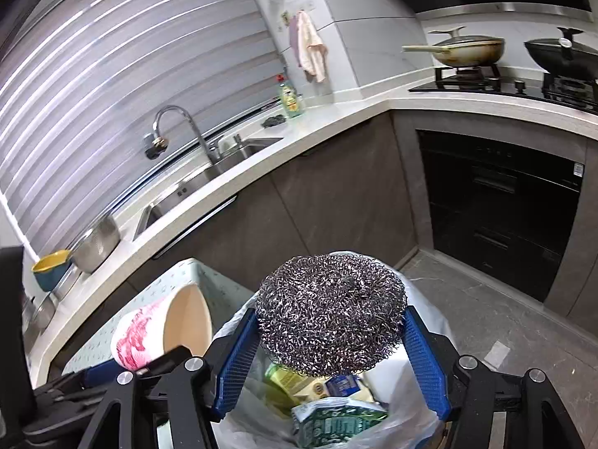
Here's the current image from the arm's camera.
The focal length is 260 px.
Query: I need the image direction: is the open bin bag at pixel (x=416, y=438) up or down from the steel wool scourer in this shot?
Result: down
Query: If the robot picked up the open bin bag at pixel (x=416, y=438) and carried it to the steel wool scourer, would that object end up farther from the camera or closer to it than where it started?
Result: closer
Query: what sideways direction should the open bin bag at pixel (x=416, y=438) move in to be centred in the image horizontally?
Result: left
